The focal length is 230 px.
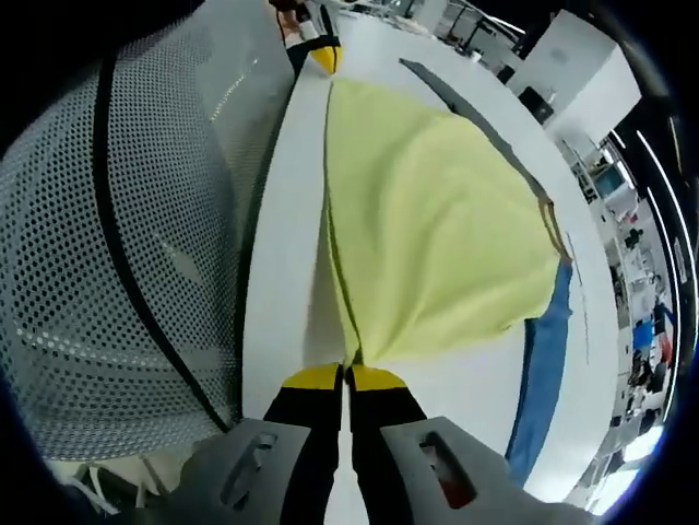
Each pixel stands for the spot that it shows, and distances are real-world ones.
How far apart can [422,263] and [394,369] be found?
0.09 meters

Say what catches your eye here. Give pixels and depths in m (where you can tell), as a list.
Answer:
- garment [437,230]: 0.201 m
- grey mesh chair [132,218]

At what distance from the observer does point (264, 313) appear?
141 millimetres

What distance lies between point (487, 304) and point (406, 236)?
105 millimetres

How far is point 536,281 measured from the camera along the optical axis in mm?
212

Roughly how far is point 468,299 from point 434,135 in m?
0.23

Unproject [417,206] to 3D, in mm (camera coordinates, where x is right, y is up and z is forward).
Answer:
(68, 54, 204)

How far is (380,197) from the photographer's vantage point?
7.71 inches

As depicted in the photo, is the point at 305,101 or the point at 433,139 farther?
the point at 433,139

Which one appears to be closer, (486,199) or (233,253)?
(233,253)

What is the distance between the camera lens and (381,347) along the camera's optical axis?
5.89 inches

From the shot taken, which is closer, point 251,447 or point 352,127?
point 251,447

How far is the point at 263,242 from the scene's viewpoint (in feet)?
0.52

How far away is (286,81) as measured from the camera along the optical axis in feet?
0.81

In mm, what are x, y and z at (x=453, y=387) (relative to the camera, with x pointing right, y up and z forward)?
(88, -100, 153)

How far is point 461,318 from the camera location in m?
0.18

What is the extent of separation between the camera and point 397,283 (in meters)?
0.17

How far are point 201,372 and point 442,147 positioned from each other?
346mm
